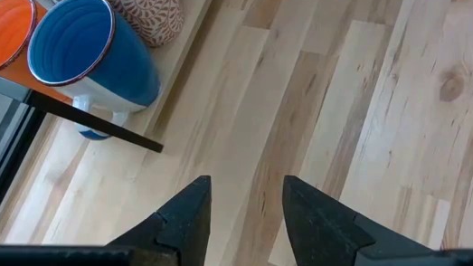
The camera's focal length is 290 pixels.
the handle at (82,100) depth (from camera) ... 25.0 cm
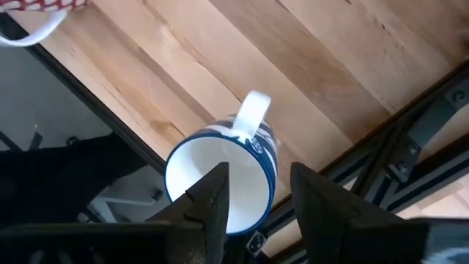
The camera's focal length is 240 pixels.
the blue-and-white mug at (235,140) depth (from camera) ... 15.9 cm
